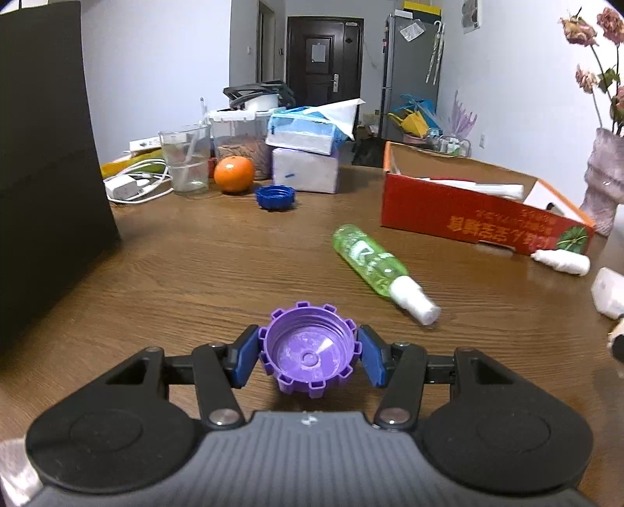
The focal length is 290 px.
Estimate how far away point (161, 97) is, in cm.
225.8
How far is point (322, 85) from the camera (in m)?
4.001
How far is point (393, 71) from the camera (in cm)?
237.1
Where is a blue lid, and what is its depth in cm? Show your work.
Pixel: (272, 196)
Edges: (256, 197), (294, 197)
Apparent size = 294 - 256 = 38 px
True size ≈ 5.1 cm
Distance from the camera = focal length × true size / apparent size = 290 × 5.1 / 38 = 38.9 cm
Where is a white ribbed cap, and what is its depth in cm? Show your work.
Pixel: (406, 293)
Edges: (405, 309), (423, 292)
Apparent size = √((423 - 405)² + (309 - 292)²) = 25 px
True size ≈ 1.9 cm
Distance from the camera = focal length × true size / apparent size = 290 × 1.9 / 25 = 22.0 cm
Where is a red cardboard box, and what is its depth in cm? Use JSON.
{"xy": [414, 204], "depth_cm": 32.8}
